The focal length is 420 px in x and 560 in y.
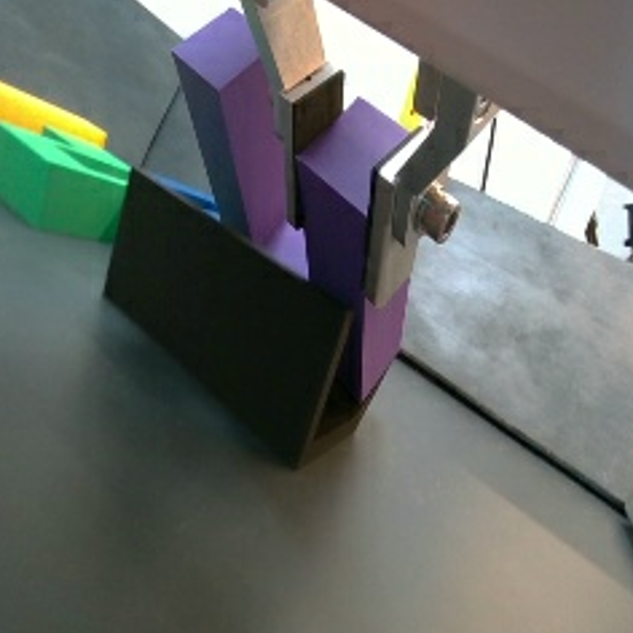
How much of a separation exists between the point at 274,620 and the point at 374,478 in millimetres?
86

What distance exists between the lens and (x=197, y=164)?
1.722ft

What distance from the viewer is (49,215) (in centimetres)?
23.5

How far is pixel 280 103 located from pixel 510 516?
0.18m

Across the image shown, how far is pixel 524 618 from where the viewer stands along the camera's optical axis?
14.2cm

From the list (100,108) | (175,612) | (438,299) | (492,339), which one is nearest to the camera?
(175,612)

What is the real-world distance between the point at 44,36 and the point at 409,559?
51.4 centimetres

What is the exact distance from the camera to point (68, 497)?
9.9cm

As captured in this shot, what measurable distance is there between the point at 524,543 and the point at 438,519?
0.166 ft

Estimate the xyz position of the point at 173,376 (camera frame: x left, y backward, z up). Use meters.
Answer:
(0.058, -0.170, -0.018)

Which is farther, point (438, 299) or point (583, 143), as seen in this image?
point (438, 299)

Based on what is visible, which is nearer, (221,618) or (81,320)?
(221,618)

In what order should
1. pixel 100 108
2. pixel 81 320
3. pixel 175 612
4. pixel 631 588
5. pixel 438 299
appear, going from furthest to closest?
pixel 100 108, pixel 438 299, pixel 631 588, pixel 81 320, pixel 175 612

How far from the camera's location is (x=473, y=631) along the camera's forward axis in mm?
125

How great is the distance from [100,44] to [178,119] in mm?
109

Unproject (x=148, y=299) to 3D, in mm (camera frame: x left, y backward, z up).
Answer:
(75, -189, 6)

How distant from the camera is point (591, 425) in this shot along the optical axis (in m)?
0.33

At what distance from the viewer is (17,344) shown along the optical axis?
139mm

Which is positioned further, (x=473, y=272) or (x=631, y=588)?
(x=473, y=272)

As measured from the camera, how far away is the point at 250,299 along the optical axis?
0.535ft

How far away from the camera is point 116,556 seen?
0.303 feet

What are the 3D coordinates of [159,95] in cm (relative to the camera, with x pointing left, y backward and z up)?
(21.5, -57.7, 22.7)

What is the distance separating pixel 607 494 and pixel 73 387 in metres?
0.35
